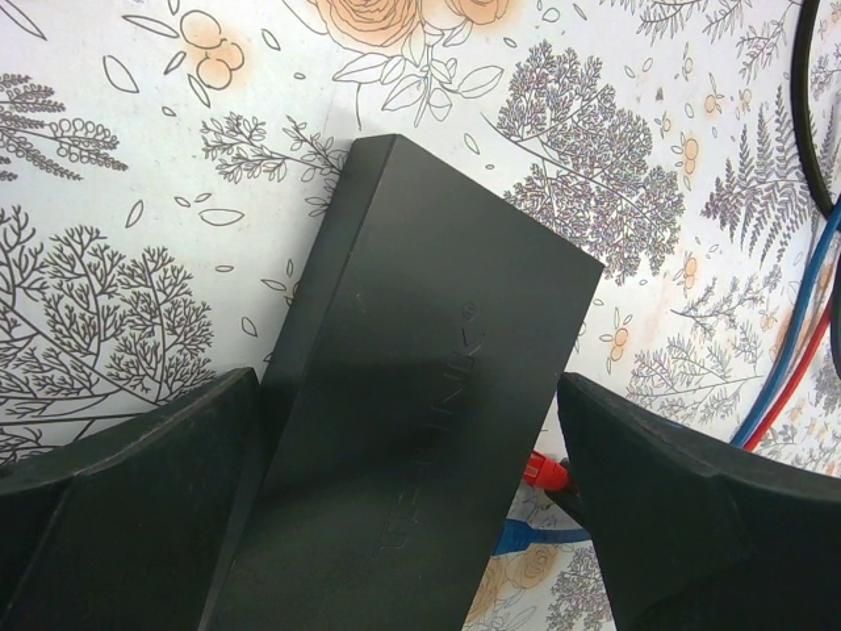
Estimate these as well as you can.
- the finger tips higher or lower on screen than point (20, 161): lower
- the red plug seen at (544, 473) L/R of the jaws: right
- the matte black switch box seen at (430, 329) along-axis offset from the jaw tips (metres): 0.014
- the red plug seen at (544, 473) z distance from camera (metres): 0.212
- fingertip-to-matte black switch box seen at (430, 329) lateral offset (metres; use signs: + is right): 0.007
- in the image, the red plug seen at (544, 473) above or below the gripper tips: below
